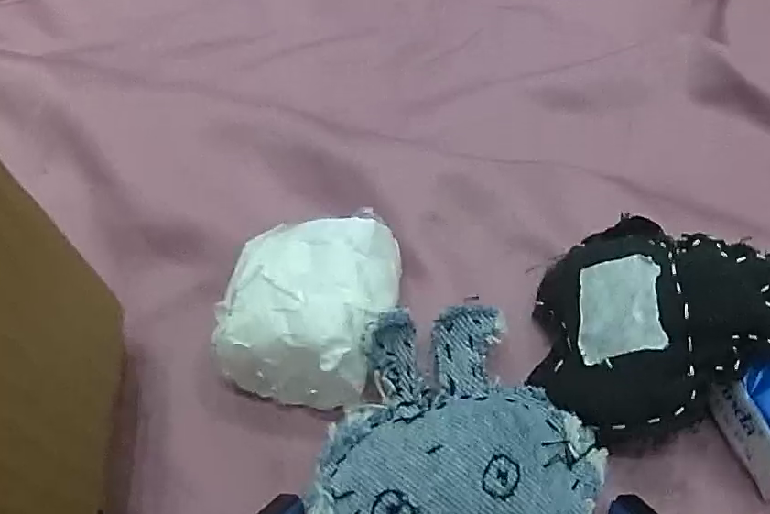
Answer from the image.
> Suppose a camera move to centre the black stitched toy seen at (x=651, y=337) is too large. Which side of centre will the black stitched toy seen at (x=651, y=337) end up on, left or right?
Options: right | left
left
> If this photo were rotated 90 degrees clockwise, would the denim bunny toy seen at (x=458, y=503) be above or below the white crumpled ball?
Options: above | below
below
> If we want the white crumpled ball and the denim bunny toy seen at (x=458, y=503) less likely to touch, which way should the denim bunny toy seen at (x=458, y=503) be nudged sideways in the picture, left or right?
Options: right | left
right
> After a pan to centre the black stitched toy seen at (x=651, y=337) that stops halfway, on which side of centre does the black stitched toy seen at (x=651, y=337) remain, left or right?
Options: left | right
right
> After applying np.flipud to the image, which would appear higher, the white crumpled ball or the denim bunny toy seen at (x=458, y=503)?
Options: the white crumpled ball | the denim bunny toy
the denim bunny toy
